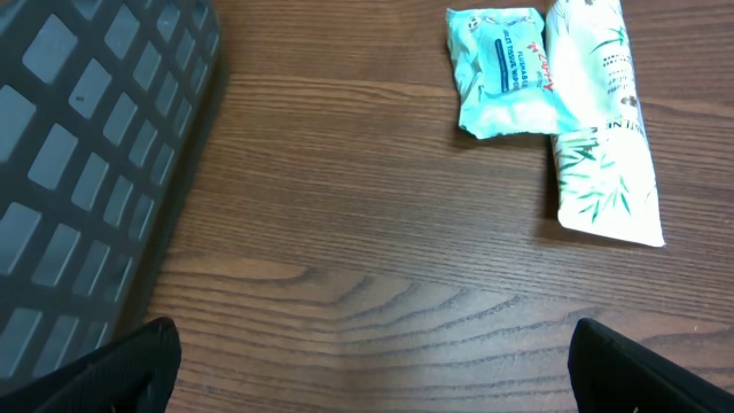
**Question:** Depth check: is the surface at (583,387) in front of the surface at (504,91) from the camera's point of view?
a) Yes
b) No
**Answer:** a

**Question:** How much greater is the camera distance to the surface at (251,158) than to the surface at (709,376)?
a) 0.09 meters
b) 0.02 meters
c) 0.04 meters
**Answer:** a

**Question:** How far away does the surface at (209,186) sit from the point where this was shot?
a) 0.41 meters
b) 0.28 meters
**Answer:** b

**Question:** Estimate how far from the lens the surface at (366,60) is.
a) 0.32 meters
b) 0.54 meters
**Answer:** a

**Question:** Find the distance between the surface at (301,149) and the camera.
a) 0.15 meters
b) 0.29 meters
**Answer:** b

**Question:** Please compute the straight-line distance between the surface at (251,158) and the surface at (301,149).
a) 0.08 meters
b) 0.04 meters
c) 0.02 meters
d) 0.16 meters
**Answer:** b

